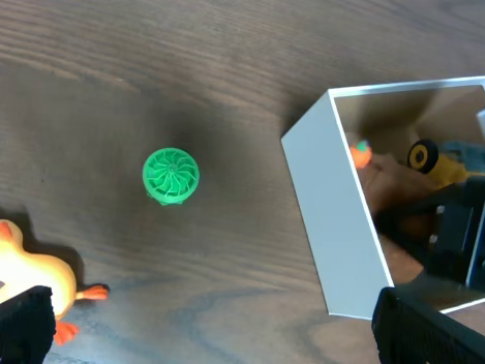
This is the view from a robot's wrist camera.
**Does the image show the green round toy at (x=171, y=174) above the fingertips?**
Yes.

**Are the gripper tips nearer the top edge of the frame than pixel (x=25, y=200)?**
No.

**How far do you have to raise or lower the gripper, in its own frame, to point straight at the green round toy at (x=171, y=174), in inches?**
Down 2.0 inches.

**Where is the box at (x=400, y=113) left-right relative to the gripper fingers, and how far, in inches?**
Right 7.6 inches.

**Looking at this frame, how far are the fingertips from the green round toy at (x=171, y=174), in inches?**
8.4 inches.

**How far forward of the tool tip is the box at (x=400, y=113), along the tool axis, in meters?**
0.266 meters.

